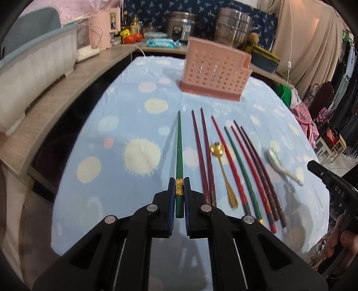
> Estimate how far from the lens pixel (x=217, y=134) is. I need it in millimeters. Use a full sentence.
In camera coordinates, pixel (x=217, y=134) has a depth of 272 mm.
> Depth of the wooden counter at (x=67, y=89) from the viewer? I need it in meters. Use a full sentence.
The distance from the camera to the wooden counter at (x=67, y=89) is 0.246 m.
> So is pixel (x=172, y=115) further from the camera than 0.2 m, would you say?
Yes.
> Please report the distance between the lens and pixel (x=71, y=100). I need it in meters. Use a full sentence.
The camera sees pixel (x=71, y=100) at a depth of 0.232 m.
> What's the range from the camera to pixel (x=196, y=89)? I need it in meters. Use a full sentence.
Pixel (x=196, y=89) appears at a camera distance of 0.349 m.
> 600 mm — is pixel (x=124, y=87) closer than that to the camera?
Yes.
